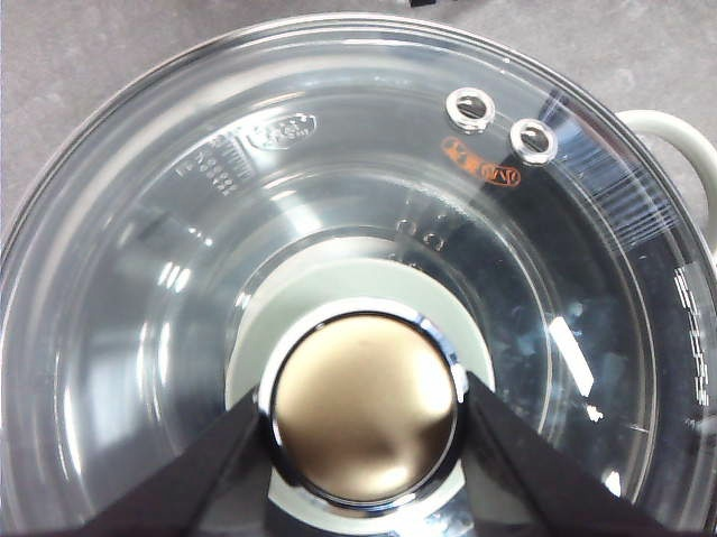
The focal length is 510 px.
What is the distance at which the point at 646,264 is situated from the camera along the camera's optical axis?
0.572 feet

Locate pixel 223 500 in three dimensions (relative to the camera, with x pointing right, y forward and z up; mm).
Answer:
(-22, 85, -38)

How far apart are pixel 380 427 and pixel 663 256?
125mm

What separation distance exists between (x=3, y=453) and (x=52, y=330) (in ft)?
0.131

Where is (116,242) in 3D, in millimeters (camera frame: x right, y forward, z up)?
(-86, 185, 9)

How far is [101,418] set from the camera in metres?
0.193

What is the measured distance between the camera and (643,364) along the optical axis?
17.9cm

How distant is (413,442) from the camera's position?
105 mm

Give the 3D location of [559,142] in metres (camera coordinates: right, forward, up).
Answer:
(0.068, 0.171, 0.043)

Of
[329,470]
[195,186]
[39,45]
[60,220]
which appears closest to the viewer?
[329,470]

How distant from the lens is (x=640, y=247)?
17.5 centimetres

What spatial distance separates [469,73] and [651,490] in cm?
15.4

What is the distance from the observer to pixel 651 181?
17.0cm

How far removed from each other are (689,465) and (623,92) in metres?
0.242

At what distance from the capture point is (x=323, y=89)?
181 mm

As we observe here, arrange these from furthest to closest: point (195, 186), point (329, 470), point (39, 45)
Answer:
point (39, 45)
point (195, 186)
point (329, 470)

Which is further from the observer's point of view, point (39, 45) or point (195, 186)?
point (39, 45)

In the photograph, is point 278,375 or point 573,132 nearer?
point 278,375

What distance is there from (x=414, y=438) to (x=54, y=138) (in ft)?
1.021

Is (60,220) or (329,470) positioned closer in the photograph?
(329,470)

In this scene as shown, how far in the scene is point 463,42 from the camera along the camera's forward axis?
172 mm

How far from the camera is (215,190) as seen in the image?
197 mm
